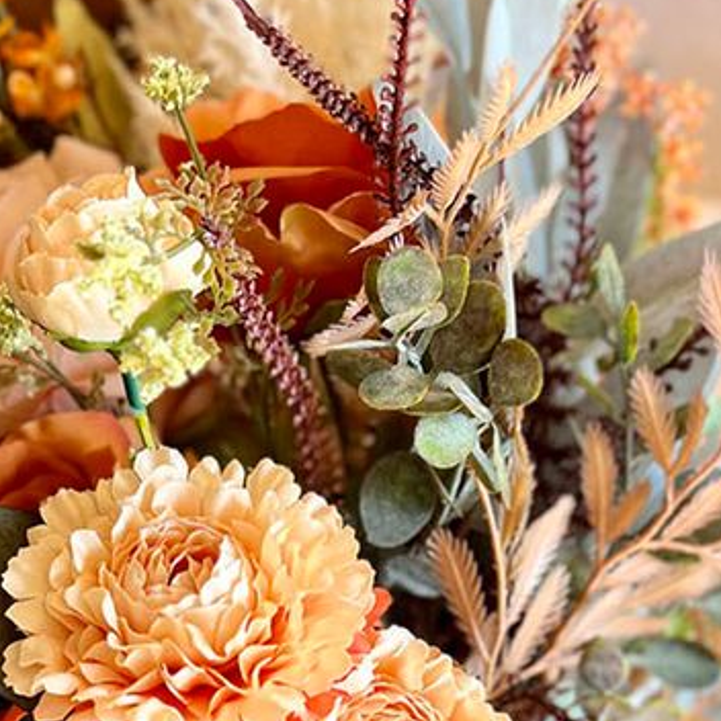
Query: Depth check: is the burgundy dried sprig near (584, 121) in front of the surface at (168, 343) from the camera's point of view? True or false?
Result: False.
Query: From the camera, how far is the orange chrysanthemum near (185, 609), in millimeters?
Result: 485 mm.
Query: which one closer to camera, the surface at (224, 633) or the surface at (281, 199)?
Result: The surface at (224, 633).
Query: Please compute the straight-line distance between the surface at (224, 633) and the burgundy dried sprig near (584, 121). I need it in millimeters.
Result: 208 mm.
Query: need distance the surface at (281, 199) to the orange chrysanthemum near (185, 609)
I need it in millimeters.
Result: 139 mm.
